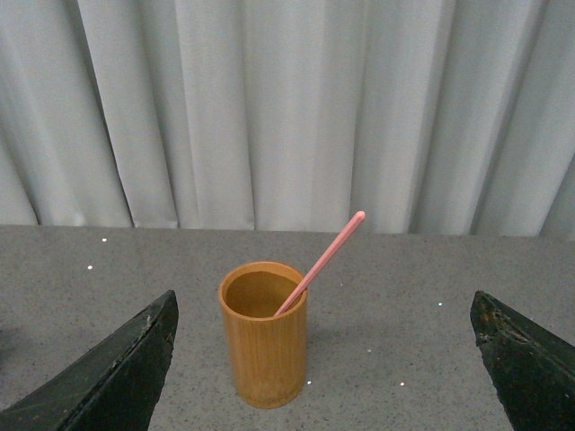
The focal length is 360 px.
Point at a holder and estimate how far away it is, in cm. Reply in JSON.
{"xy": [262, 335], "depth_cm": 30.0}
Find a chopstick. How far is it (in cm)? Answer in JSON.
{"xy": [322, 262], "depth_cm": 30.0}
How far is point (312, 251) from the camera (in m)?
0.58
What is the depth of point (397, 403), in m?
0.36
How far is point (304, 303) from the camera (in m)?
0.32
